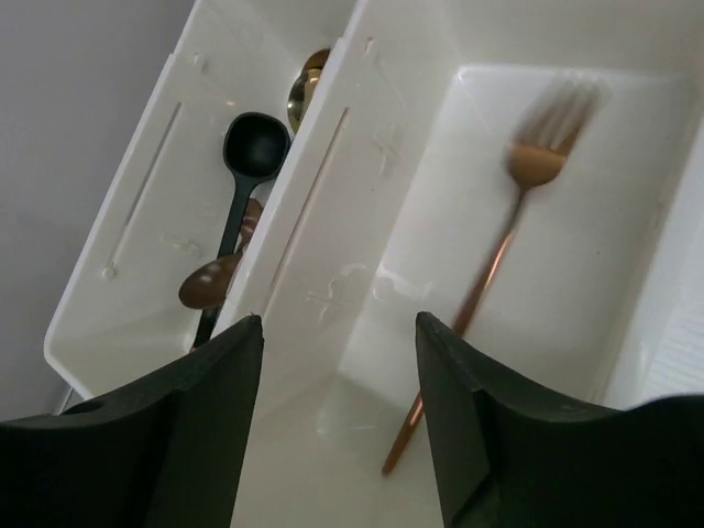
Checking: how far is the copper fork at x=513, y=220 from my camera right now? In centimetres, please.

~22.1 centimetres.

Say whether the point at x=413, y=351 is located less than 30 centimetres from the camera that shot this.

Yes.

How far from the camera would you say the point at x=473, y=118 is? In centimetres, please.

~24.7 centimetres.

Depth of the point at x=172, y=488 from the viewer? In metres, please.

~0.075 metres.

